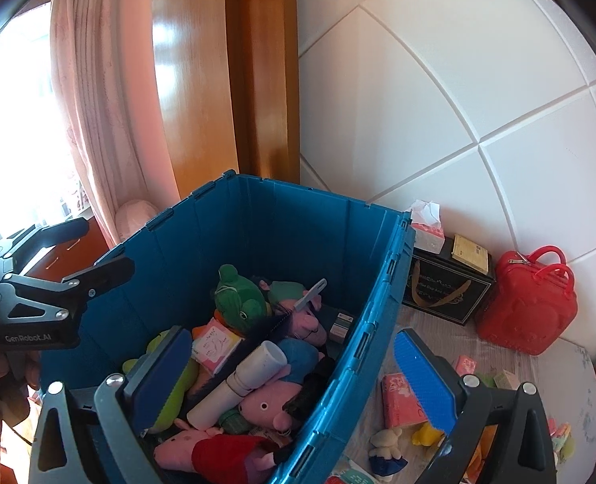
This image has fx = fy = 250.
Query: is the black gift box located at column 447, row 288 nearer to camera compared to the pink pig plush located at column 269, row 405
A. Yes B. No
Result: B. No
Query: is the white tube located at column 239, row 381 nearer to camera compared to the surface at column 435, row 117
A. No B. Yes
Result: B. Yes
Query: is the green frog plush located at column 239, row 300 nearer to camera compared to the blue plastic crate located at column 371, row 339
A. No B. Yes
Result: A. No
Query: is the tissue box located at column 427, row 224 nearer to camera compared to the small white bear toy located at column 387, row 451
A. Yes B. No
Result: B. No
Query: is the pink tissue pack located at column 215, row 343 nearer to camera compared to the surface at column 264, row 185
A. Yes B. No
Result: A. Yes
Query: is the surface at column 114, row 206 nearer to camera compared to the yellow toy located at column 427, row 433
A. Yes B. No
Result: B. No
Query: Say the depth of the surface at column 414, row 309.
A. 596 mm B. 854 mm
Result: A. 596 mm
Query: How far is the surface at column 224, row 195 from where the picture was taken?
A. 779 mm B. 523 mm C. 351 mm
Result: B. 523 mm
